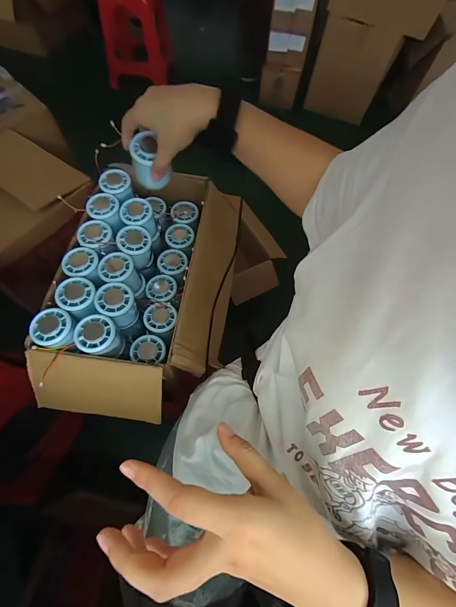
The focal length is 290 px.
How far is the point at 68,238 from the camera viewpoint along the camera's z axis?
3.005 ft

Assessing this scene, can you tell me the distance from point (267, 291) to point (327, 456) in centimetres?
89.7

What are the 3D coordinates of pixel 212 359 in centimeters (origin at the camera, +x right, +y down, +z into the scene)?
(-2.6, 9.5, 47.8)

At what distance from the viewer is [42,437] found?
78.3 centimetres

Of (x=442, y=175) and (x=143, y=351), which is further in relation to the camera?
(x=143, y=351)

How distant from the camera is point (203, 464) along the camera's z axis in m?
0.358

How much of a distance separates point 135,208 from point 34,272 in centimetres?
59.6

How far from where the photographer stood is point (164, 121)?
349mm

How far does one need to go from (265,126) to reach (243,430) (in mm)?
364

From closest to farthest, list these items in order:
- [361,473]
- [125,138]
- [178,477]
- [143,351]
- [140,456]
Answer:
[361,473] → [178,477] → [125,138] → [143,351] → [140,456]

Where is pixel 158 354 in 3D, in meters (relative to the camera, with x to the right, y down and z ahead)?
(-0.114, 0.083, 0.462)

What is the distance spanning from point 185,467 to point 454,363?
1.057ft

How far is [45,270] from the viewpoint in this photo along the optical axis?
92.9cm

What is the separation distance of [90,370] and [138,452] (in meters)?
0.720

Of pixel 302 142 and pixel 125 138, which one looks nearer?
pixel 302 142

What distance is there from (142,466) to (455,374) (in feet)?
0.634

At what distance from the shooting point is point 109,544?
170mm

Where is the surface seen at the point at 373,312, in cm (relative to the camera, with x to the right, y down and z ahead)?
(8.8, 0.6, 17.6)

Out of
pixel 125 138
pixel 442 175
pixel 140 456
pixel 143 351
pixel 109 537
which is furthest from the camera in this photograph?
pixel 140 456

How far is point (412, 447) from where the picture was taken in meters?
0.170

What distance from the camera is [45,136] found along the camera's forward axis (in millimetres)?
1137

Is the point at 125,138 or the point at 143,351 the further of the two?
the point at 143,351

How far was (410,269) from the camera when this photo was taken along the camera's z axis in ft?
0.533
